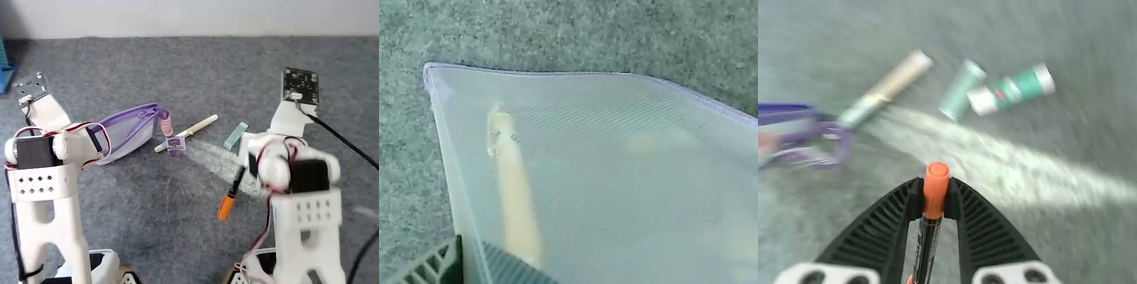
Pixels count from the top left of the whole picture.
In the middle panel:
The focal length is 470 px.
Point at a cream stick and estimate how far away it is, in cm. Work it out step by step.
Location: (515, 185)
Edge pixels: (499, 189), (529, 184)
Size in pixels = √((529 − 499)² + (189 − 184)²) = 30 px
Actual size ≈ 1.2 cm
Distance = focal length × actual size / size in pixels = 470 × 1.2 / 30 = 18.8 cm
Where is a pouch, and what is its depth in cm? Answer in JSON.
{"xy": [639, 195], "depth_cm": 18.5}
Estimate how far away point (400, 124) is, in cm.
25.4
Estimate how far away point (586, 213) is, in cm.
17.7
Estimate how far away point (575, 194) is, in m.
0.180
